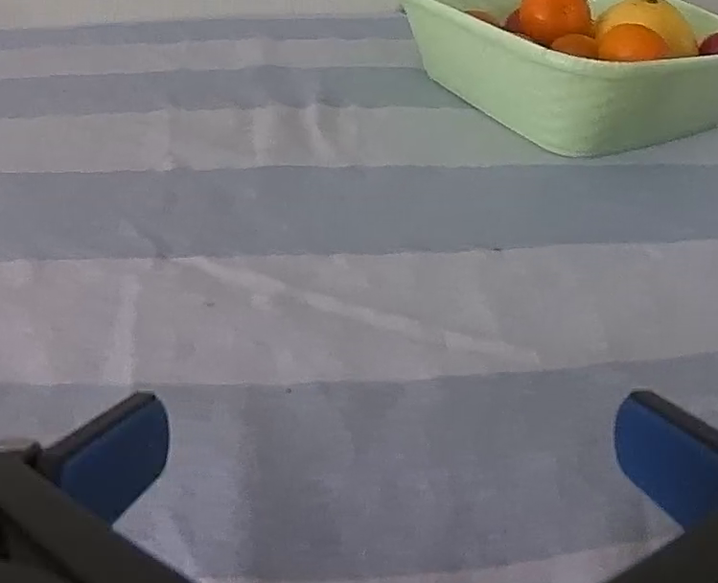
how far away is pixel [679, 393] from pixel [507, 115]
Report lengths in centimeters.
17.3 cm

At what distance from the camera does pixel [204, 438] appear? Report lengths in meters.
0.188 m

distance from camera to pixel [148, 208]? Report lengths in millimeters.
269 mm

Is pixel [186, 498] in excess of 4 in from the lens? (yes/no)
yes

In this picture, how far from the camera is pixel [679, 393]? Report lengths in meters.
0.204 m

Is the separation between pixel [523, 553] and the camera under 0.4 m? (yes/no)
yes

